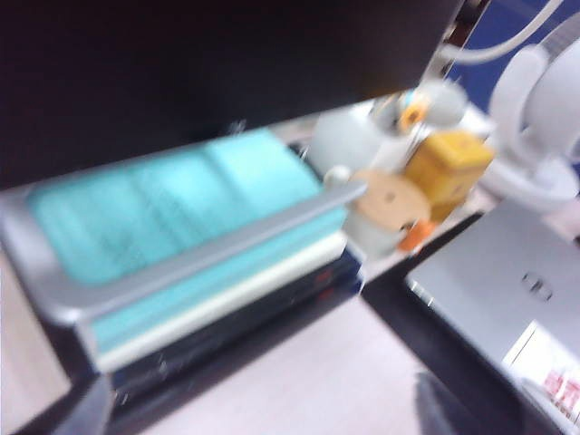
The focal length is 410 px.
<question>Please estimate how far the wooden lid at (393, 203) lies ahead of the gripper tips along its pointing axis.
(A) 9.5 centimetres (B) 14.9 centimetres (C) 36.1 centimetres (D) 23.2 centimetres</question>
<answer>C</answer>
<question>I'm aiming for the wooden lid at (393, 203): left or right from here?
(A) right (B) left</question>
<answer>A</answer>
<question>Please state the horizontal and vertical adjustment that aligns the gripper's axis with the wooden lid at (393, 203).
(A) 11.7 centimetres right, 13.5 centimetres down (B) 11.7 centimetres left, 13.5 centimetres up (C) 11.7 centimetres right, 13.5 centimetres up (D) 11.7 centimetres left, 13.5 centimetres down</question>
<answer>A</answer>
